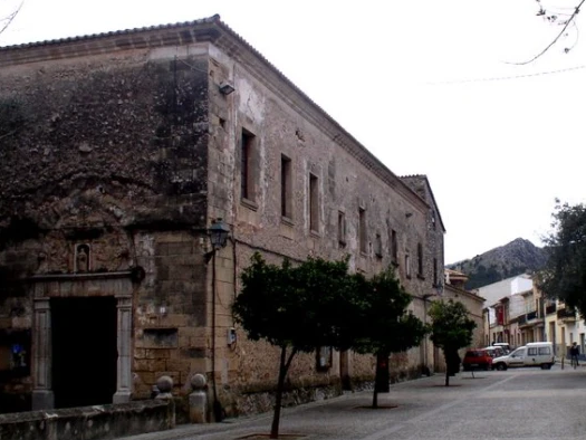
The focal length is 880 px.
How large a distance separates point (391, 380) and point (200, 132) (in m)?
17.8

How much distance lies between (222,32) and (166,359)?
662 cm

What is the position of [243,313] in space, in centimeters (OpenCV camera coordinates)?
(-81, 155, 1488)

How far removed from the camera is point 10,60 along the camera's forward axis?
763 inches

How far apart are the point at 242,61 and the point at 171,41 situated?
200cm

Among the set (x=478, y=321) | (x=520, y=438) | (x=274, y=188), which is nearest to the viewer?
(x=520, y=438)

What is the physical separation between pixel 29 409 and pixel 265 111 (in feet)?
27.3

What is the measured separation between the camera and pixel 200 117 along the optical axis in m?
17.7

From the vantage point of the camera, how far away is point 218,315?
17609 millimetres

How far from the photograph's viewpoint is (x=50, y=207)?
61.1 ft

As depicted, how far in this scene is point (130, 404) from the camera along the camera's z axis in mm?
15084

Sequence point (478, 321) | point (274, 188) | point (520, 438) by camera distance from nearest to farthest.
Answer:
point (520, 438)
point (274, 188)
point (478, 321)

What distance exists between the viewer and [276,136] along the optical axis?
71.2 ft

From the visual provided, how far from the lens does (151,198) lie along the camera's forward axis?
17802 millimetres

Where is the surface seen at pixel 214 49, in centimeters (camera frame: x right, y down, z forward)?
(-160, -350, 1817)

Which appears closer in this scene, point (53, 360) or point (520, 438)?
point (520, 438)

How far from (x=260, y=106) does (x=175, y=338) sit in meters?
6.17

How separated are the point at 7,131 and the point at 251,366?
722 cm

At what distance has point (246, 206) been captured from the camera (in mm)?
19478

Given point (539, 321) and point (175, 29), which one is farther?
point (539, 321)

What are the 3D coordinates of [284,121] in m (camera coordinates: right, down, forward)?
(-0.22, -2.49, 22.28)

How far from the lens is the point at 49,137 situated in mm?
18788

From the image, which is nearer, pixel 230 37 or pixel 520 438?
pixel 520 438
